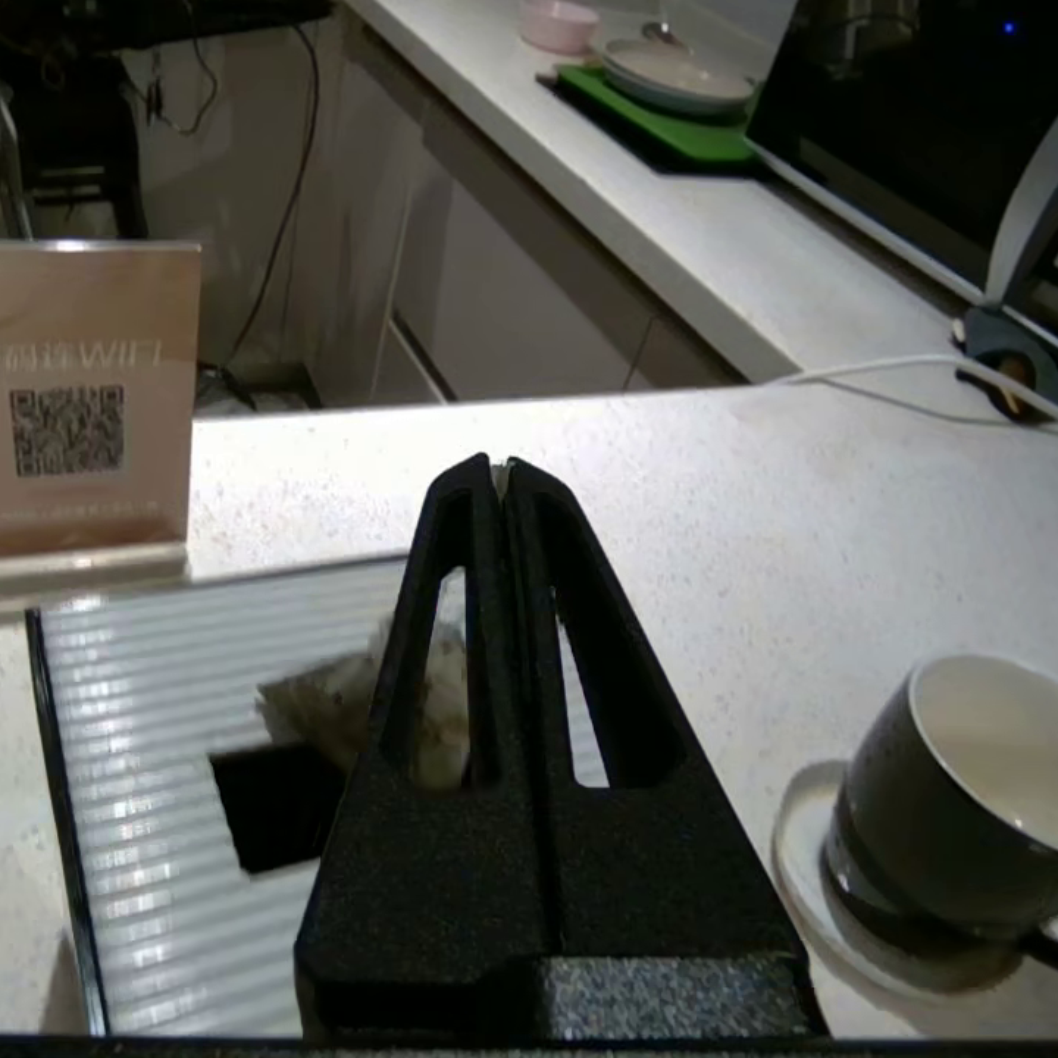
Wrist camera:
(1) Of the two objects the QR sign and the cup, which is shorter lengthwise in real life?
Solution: the QR sign
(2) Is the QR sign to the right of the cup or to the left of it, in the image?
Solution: left
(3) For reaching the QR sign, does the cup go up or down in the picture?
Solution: up
